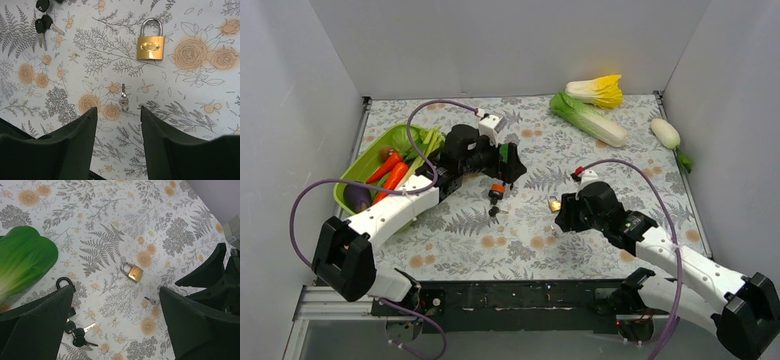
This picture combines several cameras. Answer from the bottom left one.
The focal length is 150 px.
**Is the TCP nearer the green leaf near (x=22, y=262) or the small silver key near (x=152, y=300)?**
the green leaf

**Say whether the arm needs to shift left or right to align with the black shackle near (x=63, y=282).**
left

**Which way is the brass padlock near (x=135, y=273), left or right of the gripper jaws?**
right

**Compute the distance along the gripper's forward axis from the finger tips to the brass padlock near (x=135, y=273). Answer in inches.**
around 5.9 in

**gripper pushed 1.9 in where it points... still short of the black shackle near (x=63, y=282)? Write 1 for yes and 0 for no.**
1

